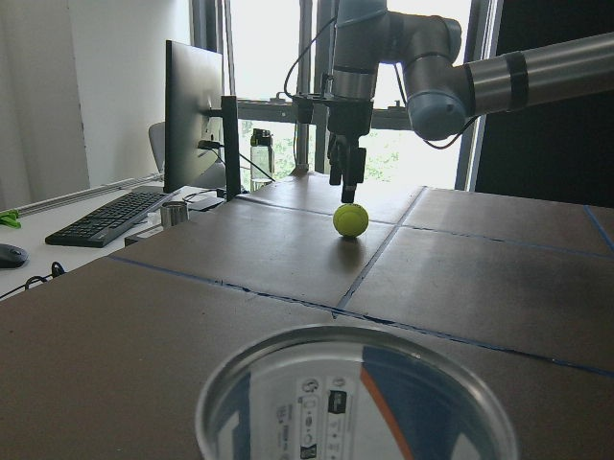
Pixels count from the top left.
Operator: The tennis ball at (352, 218) width? Roughly is fine.
Robot: 7 centimeters
Operator: What's the z-distance of the tennis ball at (352, 218) from the camera? Roughly is fine.
Robot: 82 centimeters
